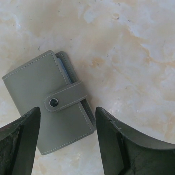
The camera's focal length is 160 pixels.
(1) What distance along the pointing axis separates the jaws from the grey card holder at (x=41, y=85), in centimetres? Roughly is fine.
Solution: 4 centimetres
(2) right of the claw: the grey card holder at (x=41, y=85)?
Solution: no
